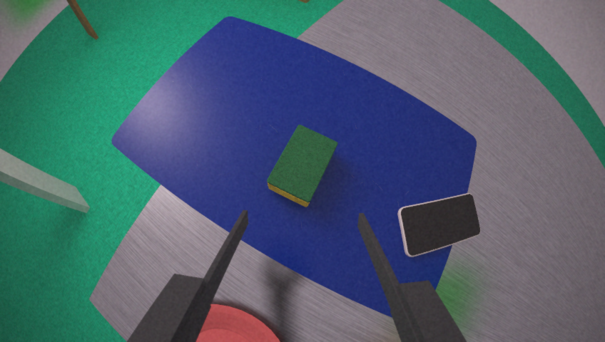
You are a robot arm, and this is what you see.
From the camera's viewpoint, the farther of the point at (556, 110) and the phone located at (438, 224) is the point at (556, 110).
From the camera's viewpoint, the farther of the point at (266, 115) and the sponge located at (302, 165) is the point at (266, 115).
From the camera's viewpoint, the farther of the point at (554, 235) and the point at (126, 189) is the point at (126, 189).
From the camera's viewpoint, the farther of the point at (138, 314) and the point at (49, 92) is the point at (49, 92).
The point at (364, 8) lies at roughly 0.516 meters from the camera.
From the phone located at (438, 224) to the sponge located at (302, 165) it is 0.233 meters.
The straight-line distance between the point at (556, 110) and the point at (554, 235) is 0.474 meters.
